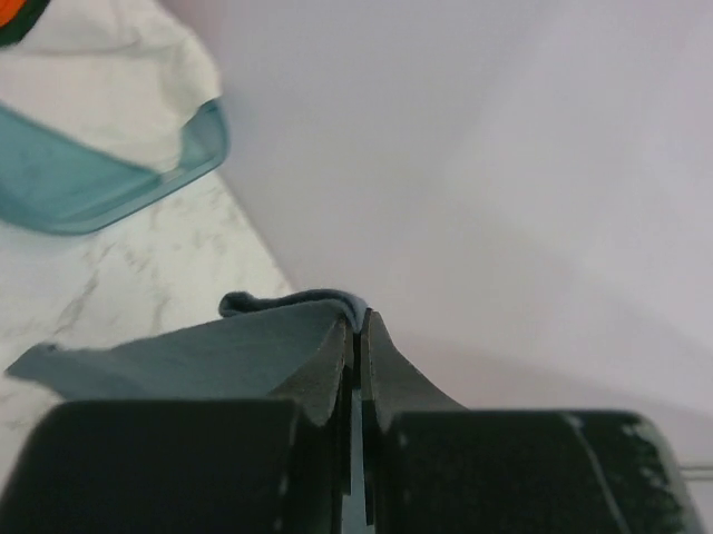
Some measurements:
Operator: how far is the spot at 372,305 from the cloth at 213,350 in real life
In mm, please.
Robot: 642 mm
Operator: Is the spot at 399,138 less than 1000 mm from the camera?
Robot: yes
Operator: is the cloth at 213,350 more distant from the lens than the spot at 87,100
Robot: no
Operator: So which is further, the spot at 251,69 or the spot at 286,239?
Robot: the spot at 286,239
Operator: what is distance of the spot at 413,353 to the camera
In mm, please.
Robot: 897 mm
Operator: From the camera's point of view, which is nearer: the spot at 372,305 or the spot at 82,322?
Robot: the spot at 82,322
